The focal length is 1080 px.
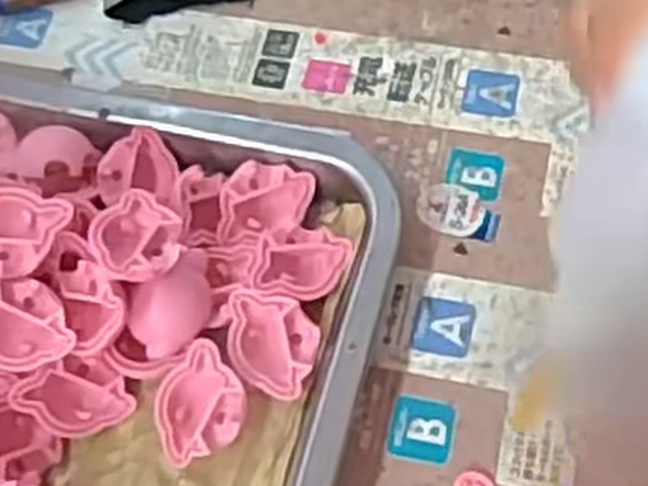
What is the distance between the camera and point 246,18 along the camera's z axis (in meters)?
0.433

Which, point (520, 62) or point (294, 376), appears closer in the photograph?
point (294, 376)

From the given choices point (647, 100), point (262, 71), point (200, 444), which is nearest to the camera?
point (647, 100)

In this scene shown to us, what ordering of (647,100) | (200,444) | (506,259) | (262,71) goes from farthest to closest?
(262,71) → (506,259) → (200,444) → (647,100)

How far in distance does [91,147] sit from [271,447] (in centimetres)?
12.8

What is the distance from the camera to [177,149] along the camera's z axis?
0.394 metres

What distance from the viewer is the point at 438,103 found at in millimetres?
407

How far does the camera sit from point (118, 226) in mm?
351

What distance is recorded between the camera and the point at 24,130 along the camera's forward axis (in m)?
0.402

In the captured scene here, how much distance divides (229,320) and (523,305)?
0.099m

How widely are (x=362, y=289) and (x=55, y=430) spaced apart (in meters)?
0.108

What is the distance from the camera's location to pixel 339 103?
411mm

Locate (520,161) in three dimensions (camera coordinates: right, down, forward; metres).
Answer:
(0.071, -0.030, 0.391)

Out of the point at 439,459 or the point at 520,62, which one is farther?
the point at 520,62

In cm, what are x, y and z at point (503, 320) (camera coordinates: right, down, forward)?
(6.0, 2.6, 36.6)

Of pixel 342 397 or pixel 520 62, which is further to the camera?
pixel 520 62

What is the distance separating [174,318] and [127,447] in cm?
4.5

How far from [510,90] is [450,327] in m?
0.099

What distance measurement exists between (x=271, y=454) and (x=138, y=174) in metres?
0.113

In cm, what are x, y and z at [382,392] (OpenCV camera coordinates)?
(1.9, 4.9, 35.8)

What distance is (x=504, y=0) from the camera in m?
0.424

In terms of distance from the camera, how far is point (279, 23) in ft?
1.411

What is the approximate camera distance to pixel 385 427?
1.160 ft
